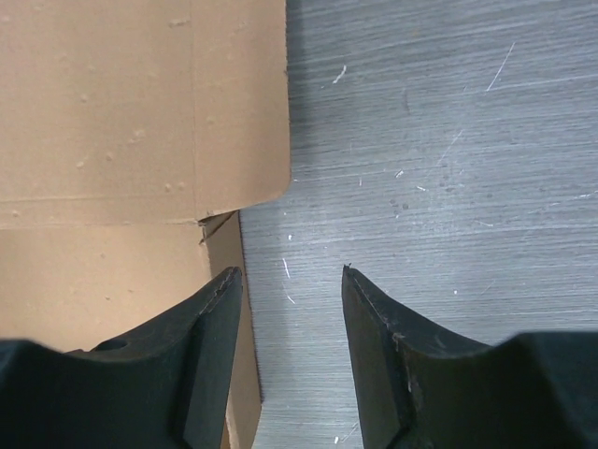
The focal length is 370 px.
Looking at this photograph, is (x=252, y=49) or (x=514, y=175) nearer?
(x=252, y=49)

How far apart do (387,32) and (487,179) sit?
110 mm

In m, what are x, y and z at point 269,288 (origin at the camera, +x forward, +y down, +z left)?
(0.280, 0.045, 0.019)

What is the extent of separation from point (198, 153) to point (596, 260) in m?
0.263

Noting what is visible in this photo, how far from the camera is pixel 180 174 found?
19.7 centimetres

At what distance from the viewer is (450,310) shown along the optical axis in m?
0.267

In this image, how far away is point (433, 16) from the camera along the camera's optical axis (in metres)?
0.207

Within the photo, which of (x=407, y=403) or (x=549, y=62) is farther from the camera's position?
(x=549, y=62)

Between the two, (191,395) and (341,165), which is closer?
(191,395)

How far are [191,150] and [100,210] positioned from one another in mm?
66

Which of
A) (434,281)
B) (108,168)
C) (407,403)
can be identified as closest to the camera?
(407,403)

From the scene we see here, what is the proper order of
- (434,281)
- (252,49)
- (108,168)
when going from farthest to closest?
(434,281), (108,168), (252,49)

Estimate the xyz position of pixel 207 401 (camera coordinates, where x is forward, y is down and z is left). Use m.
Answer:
(0.092, 0.044, 0.022)

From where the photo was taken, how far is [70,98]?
0.690 ft

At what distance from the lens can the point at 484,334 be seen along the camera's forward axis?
10.63 inches

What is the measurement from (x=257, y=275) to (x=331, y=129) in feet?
0.391

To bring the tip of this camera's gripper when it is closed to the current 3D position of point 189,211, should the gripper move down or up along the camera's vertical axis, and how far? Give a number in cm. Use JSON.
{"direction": "up", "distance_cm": 2.7}

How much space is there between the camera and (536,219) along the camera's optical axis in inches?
9.35

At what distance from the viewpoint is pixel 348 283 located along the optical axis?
12.8 centimetres

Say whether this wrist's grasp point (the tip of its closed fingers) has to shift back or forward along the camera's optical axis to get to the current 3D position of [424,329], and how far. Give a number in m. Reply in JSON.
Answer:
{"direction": "back", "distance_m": 0.067}

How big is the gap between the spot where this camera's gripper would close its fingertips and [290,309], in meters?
0.142

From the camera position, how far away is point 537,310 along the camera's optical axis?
0.258 meters

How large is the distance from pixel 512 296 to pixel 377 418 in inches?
8.60

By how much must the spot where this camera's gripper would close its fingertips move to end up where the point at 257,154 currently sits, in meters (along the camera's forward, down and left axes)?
(0.038, -0.055, 0.016)

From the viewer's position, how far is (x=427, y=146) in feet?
0.758

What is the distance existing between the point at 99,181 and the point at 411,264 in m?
0.207

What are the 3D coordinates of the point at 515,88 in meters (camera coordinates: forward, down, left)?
(0.214, -0.083, -0.130)
